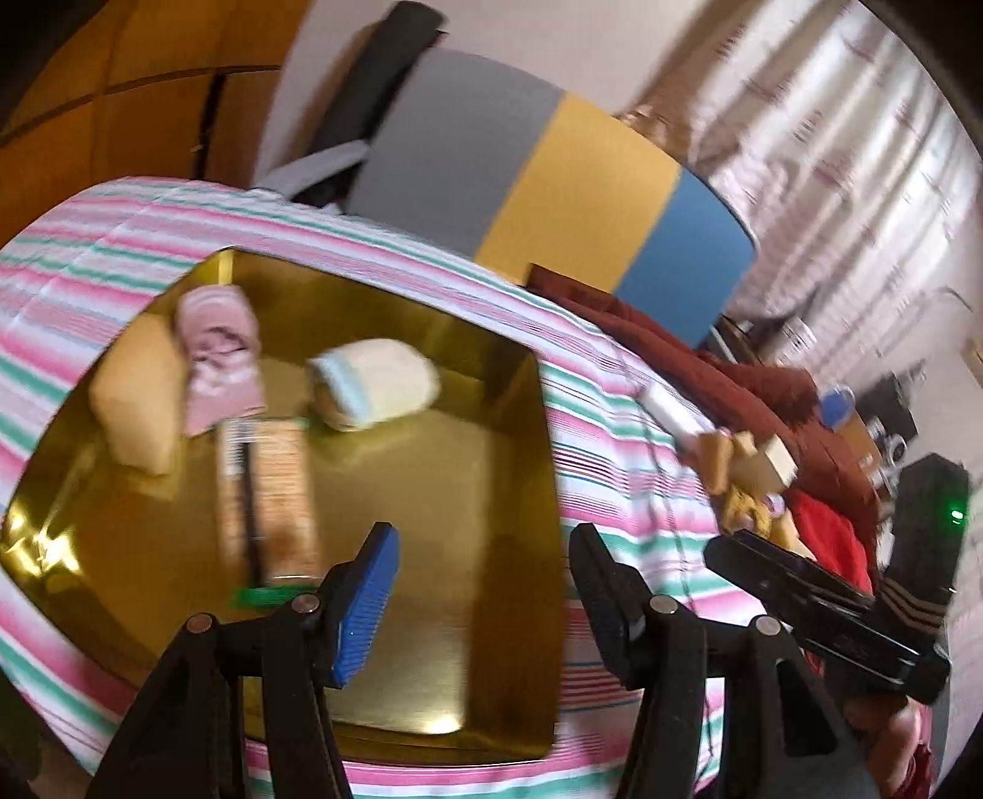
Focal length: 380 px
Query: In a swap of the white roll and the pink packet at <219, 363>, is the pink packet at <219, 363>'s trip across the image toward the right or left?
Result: right
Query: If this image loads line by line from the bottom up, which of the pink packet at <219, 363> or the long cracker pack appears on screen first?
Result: the long cracker pack
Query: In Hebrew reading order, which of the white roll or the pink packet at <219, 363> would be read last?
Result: the pink packet
